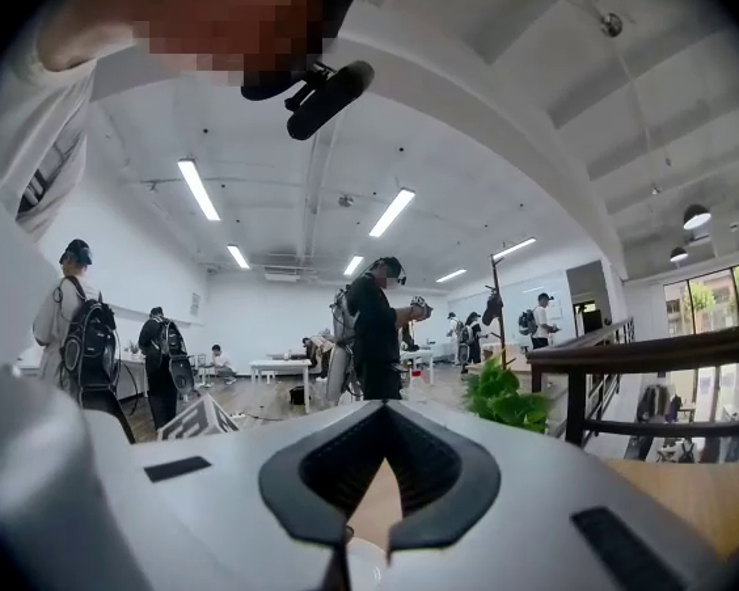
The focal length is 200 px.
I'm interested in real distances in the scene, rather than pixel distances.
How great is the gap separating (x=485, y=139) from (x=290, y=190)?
3.082 m

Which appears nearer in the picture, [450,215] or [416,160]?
[416,160]

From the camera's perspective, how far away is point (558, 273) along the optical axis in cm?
364.8

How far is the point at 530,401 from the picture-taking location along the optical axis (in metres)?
0.361

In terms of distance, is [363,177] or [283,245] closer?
[363,177]

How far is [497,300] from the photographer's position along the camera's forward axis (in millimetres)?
1347

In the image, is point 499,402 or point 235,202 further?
point 235,202

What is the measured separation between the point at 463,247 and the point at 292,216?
4.618m

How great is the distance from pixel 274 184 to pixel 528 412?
12.194ft

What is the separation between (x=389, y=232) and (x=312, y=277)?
2.640m

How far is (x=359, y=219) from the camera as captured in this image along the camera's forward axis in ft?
13.937

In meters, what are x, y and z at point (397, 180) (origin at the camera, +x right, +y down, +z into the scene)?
(0.457, -1.972, 3.098)

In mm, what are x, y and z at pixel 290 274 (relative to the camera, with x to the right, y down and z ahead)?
(-2303, -617, 5571)

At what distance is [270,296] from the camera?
5.616m

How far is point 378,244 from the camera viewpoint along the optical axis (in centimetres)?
541.7

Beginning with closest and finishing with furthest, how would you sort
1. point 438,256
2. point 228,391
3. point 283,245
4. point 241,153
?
point 241,153 < point 228,391 < point 283,245 < point 438,256

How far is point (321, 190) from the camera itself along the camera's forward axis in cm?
310.0

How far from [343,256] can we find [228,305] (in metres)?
3.776

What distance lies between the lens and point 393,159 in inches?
105.47

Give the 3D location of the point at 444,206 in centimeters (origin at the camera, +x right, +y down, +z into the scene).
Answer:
(153.8, -186.7, 375.1)

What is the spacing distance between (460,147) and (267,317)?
6021 millimetres

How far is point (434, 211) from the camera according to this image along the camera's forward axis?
3934mm

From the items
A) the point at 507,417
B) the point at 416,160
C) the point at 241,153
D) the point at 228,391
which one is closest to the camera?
the point at 507,417
